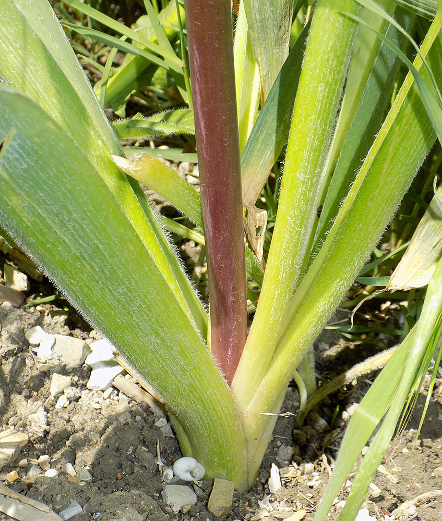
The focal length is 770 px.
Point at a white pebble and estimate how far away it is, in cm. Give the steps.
Position in the image: (103, 375)
Endpoints: (87, 388), (117, 363)
Size in pixels = √((117 - 87)² + (388 - 363)²) = 39 px
True size ≈ 1.6 cm
Depth = focal length · true size / size in pixels = 770 · 1.6 / 39 = 31.6 cm
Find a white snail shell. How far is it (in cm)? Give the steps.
Position in the image: (188, 469)
Endpoints: (173, 465), (204, 473)
Size in pixels = √((204 - 173)² + (473 - 465)²) = 32 px
True size ≈ 1.2 cm
Depth = focal length · true size / size in pixels = 770 · 1.2 / 32 = 28.9 cm
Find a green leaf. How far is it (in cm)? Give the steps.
Position in the image: (271, 125)
Endpoints: (244, 203), (308, 24)
Size in pixels = √((308 - 244)² + (203 - 24)²) = 190 px
True size ≈ 6.5 cm
Depth = focal length · true size / size in pixels = 770 · 6.5 / 190 = 26.3 cm
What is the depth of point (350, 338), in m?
0.34
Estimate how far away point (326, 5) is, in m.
0.22
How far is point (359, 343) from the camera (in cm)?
34.6
